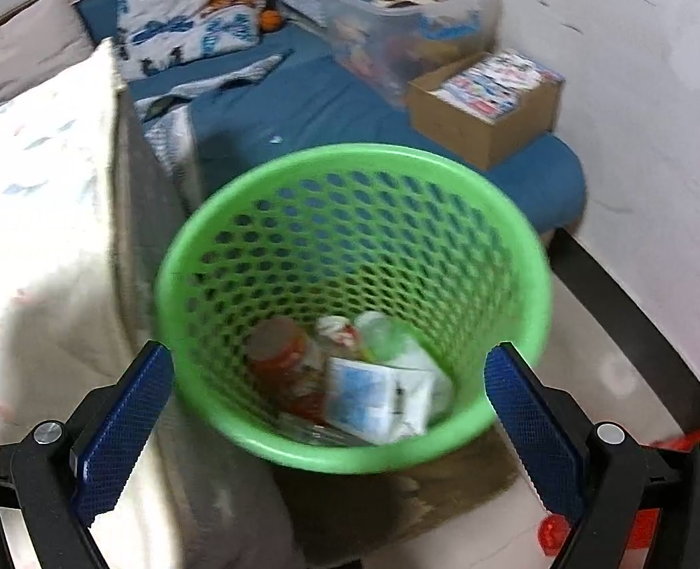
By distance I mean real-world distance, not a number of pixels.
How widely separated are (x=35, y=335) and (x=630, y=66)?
88.4 cm

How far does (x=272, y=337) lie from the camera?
37.7 cm

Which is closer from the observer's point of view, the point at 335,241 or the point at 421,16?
the point at 335,241

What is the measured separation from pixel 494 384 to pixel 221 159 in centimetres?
83.2

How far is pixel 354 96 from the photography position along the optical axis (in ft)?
2.97

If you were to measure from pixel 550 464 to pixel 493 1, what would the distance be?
951 mm

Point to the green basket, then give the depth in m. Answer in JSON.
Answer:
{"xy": [359, 176], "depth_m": 0.363}

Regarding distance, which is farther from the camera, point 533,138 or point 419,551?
point 533,138

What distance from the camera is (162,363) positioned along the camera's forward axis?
105mm

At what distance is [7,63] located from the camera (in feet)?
3.24

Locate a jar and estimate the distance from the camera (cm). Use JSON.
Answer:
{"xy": [282, 360], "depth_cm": 36.0}

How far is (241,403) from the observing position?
307 millimetres

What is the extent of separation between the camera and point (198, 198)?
2.495 ft

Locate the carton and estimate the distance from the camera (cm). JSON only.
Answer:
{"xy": [373, 400], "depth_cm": 32.3}

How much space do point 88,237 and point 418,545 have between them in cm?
76.3

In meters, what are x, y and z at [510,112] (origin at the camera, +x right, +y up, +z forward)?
(0.303, 0.311, 0.678)

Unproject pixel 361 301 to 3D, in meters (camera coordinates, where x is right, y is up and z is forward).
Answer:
(0.014, -0.020, 0.490)

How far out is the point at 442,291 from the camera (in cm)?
41.3

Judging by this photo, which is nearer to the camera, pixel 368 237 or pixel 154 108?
pixel 368 237

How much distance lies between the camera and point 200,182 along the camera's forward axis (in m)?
0.79
